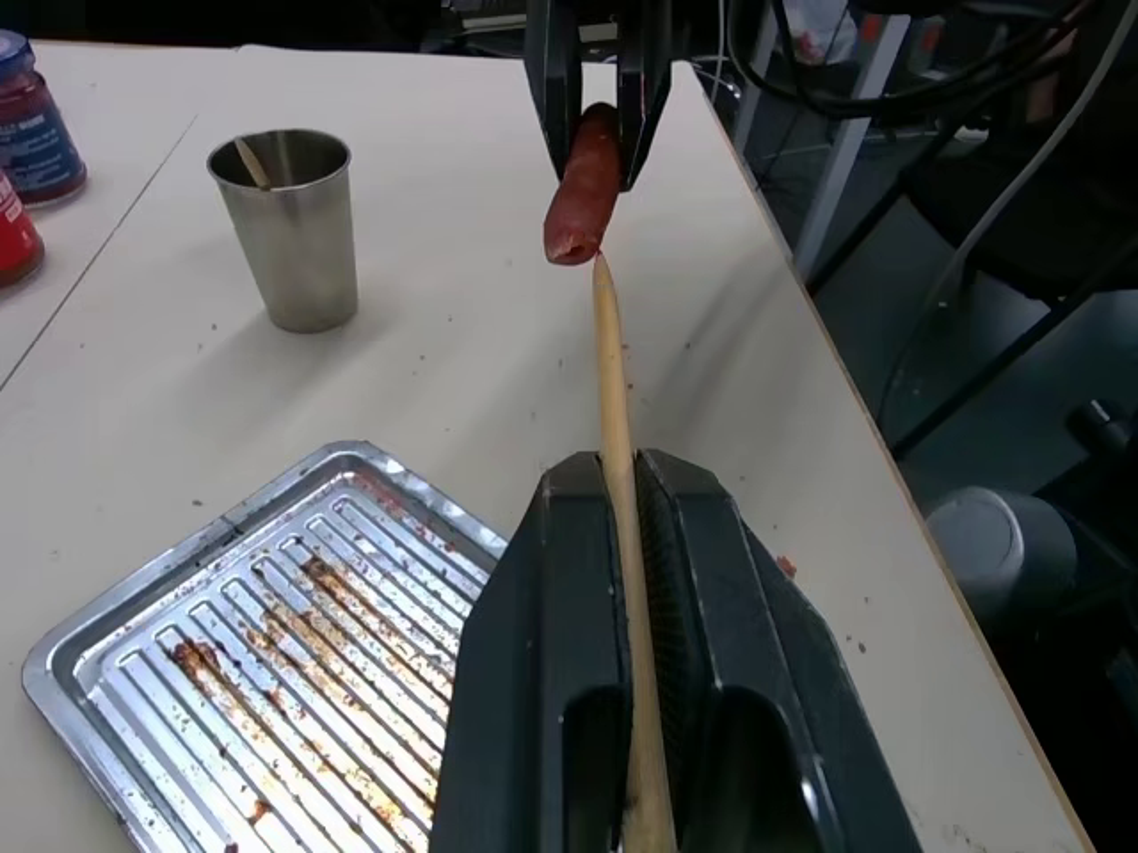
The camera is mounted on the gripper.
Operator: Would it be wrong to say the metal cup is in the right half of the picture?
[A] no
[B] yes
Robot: B
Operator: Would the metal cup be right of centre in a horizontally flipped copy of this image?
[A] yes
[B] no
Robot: A
